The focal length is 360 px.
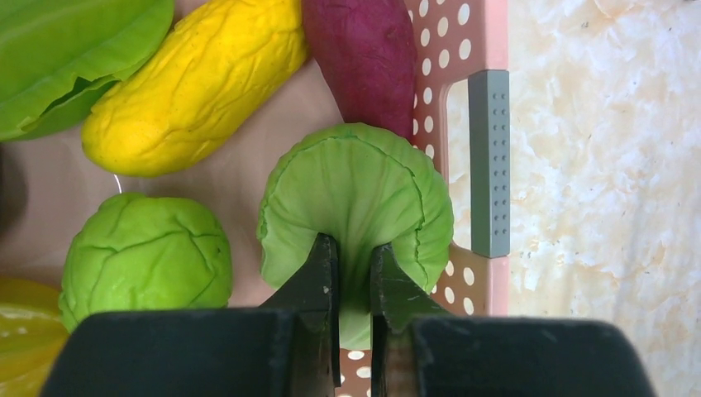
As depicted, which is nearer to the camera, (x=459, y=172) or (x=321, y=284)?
(x=321, y=284)

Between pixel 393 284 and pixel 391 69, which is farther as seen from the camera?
pixel 391 69

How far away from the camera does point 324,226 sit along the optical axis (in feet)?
0.433

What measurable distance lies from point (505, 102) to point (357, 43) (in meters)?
0.067

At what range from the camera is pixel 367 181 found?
0.133m

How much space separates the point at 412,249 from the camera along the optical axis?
136mm

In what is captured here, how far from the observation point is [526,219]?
26.0 cm

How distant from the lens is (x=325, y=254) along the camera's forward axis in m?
0.116

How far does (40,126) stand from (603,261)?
36.7 cm

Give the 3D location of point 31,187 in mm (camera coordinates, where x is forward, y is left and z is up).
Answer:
(171, 158, 5)

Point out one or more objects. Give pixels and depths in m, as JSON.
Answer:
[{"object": "grey handle", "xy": [490, 161], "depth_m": 0.148}]

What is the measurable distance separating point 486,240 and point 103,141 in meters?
0.164

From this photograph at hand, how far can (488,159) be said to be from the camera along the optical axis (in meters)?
0.148

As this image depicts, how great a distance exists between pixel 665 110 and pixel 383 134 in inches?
11.33

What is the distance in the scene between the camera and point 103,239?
5.23 inches

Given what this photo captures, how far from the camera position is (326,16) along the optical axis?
15.2cm

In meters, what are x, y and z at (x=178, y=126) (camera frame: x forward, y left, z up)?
(0.147, 0.074, 0.030)

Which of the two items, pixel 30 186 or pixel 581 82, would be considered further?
pixel 581 82
